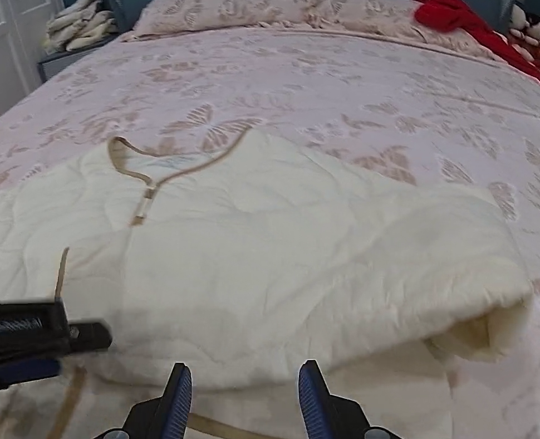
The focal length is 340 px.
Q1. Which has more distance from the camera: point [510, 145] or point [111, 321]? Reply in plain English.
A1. Of point [111, 321] and point [510, 145], the more distant from the viewpoint is point [510, 145].

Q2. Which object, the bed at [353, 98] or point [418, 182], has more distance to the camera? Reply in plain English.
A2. Seen from the camera, of the bed at [353, 98] and point [418, 182] the further one is the bed at [353, 98].

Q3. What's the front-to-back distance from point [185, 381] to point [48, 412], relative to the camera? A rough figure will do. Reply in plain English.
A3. Along the optical axis, point [48, 412] is offset behind point [185, 381] by 7 cm.

